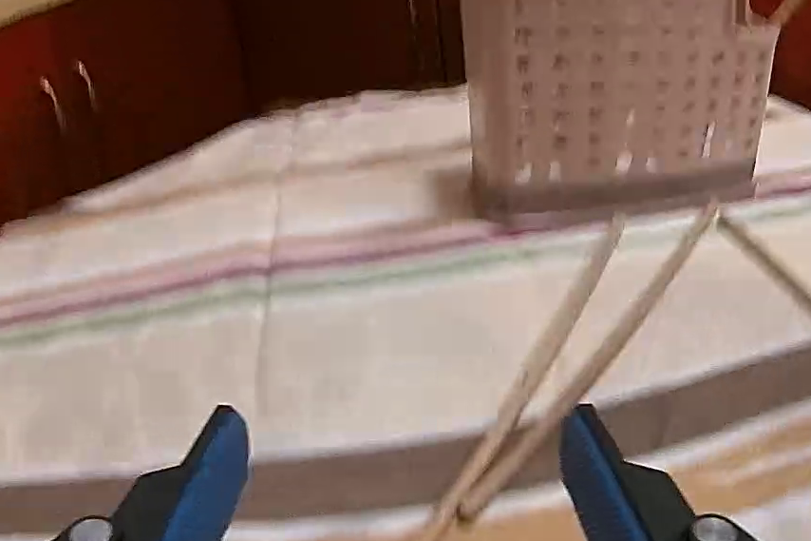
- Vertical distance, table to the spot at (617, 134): 5 cm
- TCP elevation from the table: 6 cm
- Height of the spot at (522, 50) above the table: 10 cm
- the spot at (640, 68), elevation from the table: 9 cm
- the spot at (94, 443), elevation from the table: 0 cm
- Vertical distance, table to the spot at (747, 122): 5 cm
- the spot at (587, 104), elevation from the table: 7 cm
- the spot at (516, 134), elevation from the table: 5 cm
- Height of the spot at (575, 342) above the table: 0 cm
